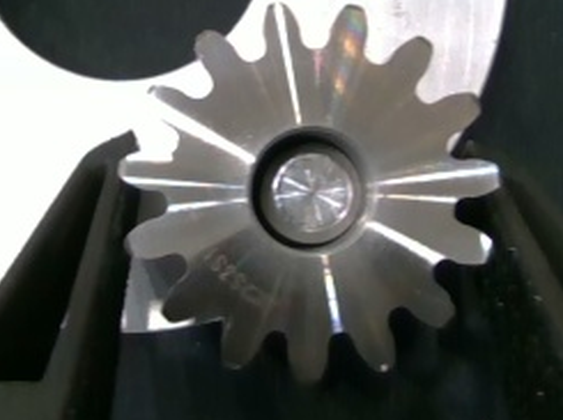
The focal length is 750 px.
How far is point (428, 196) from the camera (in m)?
0.097
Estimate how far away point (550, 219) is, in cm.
10.0
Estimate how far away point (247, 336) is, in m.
0.095
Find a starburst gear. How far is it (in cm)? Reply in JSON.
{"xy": [311, 177], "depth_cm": 9.9}
